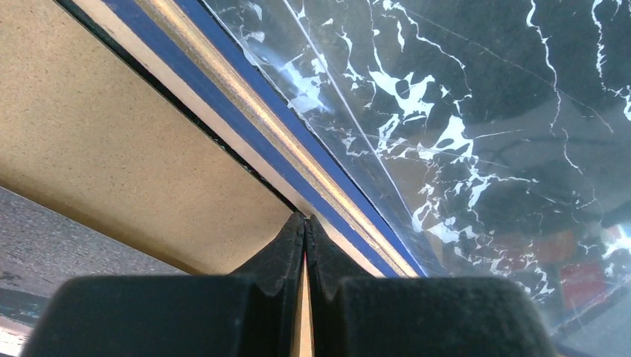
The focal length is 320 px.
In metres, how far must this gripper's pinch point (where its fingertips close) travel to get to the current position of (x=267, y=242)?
0.027

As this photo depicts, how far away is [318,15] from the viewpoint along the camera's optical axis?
0.119 meters

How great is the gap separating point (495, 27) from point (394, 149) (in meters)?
0.069

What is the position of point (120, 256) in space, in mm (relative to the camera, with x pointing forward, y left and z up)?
(140, 83, -33)

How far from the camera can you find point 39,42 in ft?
0.315

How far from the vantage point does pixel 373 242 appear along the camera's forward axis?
0.191 metres

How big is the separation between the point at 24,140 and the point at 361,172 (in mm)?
135

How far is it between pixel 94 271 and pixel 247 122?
0.097 meters

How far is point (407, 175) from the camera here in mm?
172

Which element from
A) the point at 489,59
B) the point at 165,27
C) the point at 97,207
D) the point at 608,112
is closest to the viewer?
the point at 165,27

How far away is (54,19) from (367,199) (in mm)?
145

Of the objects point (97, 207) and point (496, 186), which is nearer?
point (97, 207)

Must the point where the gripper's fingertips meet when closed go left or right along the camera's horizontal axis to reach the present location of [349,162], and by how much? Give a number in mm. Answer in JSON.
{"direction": "right", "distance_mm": 22}

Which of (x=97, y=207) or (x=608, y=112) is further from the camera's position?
(x=608, y=112)

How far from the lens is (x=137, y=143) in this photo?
0.394 ft

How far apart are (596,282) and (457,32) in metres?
0.332

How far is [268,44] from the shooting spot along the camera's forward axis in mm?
119

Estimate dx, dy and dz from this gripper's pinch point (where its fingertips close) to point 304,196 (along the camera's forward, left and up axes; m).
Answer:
(0.006, 0.000, 0.010)

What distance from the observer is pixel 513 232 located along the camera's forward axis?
230 mm

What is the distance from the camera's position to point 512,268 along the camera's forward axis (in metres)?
0.256

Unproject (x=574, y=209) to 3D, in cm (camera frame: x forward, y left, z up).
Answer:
(23.7, -19.8, -2.1)

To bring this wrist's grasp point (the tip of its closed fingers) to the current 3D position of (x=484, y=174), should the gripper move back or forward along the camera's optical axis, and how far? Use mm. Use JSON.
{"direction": "forward", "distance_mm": 40}

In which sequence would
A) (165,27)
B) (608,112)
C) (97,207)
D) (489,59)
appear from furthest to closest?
1. (608,112)
2. (489,59)
3. (97,207)
4. (165,27)

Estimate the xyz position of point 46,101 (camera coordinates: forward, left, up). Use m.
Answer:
(0.104, 0.086, 0.026)

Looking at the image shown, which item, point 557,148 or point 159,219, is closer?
point 159,219

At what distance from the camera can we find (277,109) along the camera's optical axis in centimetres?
13.2

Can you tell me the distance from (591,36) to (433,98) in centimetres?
8.9
